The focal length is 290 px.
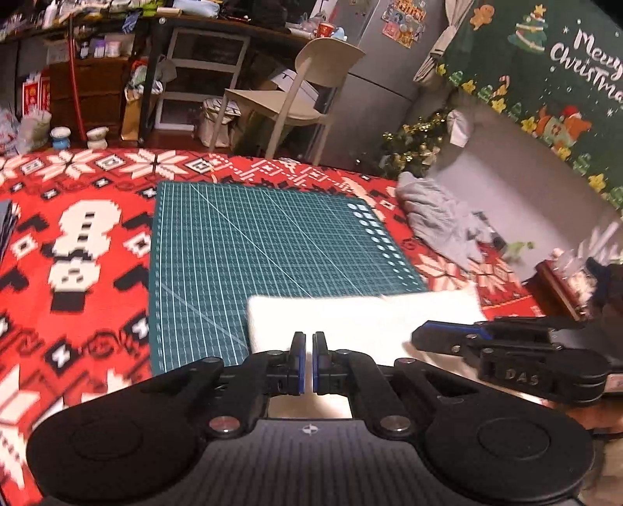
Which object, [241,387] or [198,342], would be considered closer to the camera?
[241,387]

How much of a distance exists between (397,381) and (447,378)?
1.7 centimetres

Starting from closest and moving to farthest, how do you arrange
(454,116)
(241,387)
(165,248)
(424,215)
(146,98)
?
(241,387)
(165,248)
(424,215)
(146,98)
(454,116)

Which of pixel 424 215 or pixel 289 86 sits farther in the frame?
pixel 289 86

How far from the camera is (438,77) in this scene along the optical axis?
1.161m

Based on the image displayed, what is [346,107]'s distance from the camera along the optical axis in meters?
1.406

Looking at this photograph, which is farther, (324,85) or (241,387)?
(324,85)

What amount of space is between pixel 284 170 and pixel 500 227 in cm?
117.7

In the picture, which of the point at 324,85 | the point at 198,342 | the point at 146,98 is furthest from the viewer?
the point at 146,98

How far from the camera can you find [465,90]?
102.2 cm

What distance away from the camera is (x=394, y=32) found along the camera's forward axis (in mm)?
1083

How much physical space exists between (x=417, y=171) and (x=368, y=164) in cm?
31.1

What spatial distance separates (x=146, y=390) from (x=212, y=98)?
1.769 m

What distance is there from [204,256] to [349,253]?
0.527 ft

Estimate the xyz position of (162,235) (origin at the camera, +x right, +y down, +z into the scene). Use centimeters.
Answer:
(-13.9, -3.5, 24.6)

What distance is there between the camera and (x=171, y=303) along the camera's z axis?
203 mm

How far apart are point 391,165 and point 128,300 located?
1.560 meters

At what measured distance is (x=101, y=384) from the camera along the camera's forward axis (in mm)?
140

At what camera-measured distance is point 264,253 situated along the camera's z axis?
0.279m

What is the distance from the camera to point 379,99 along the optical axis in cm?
140.4

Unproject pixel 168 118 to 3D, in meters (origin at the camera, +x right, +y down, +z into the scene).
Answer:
(-0.867, -0.932, 1.430)

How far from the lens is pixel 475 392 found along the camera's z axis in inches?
2.75

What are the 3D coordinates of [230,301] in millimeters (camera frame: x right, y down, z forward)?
(-64, 24, 225)
